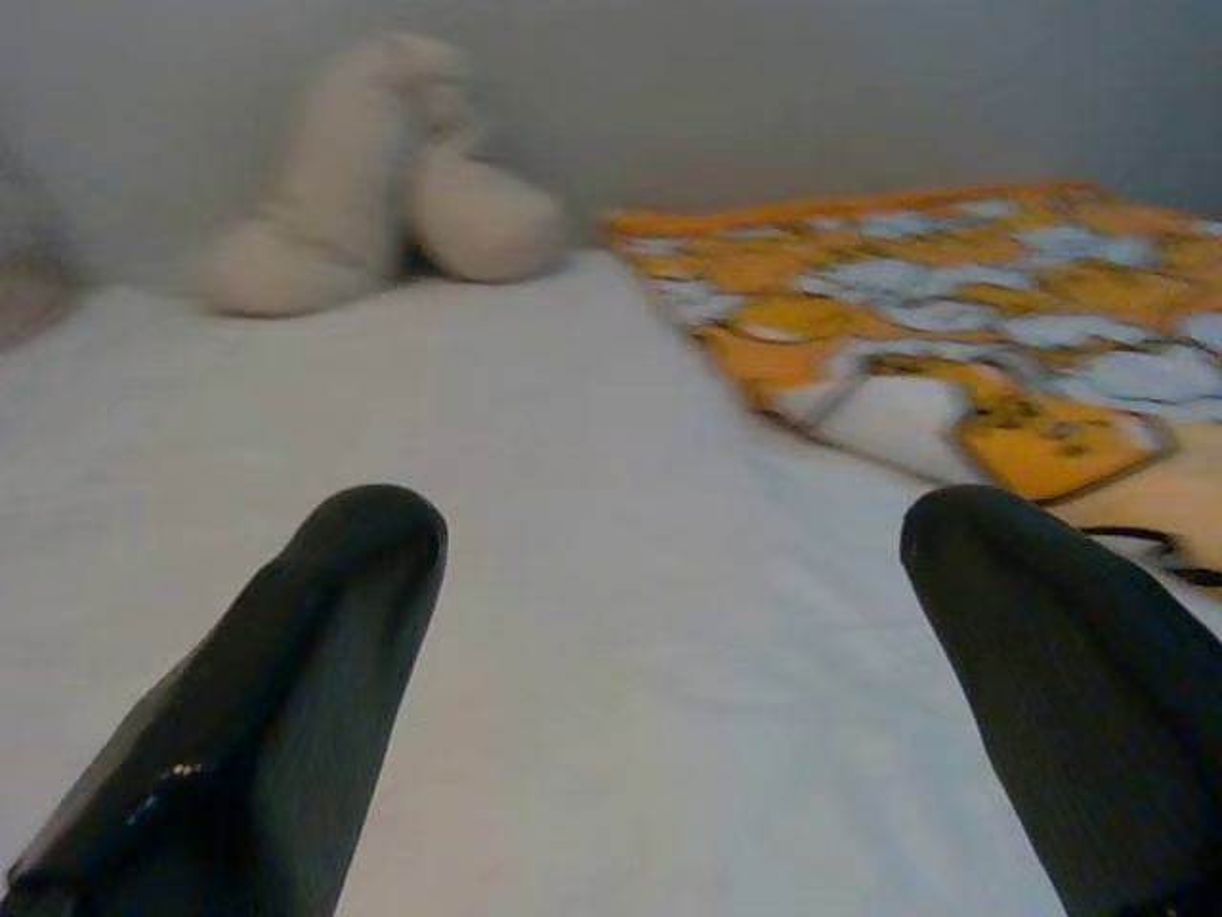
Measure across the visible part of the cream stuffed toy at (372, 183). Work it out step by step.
Real size ≈ 26.7 cm
Opposite edges: (352, 53), (389, 285)
Apparent size = √((389 - 352)² + (285 - 53)²) = 235 px
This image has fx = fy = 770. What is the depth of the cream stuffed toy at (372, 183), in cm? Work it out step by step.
Depth = focal length · real size / apparent size = 770 · 26.7 / 235 = 87.5 cm
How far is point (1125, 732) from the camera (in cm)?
6.5
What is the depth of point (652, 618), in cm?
39.4
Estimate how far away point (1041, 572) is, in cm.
7.7
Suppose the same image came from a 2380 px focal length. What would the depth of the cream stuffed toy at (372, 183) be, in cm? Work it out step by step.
Depth = focal length · real size / apparent size = 2380 · 26.7 / 235 = 270.4 cm
